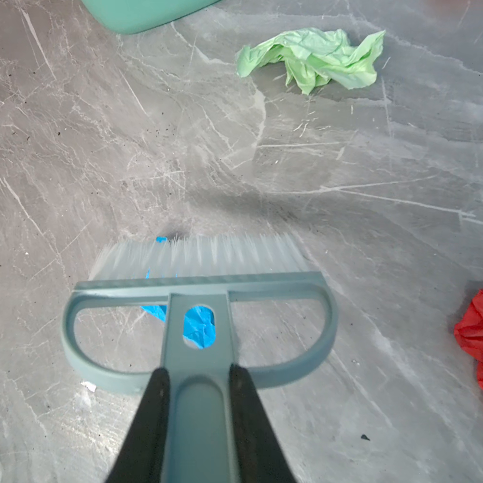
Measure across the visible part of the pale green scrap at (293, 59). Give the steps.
Real size ≈ 9.8 cm
Endpoints: (237, 57), (373, 64)
Size in the image = √((373 - 237)² + (64 - 57)²) = 136 px
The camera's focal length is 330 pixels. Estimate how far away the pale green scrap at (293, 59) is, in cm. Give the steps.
Depth = focal length · real size / size in the image = 330 · 9.8 / 136 = 23.8 cm
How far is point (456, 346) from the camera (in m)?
0.203
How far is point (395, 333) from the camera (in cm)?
21.3
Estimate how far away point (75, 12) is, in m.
0.386
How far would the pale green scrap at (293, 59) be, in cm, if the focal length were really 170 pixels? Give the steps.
Depth = focal length · real size / size in the image = 170 · 9.8 / 136 = 12.3 cm
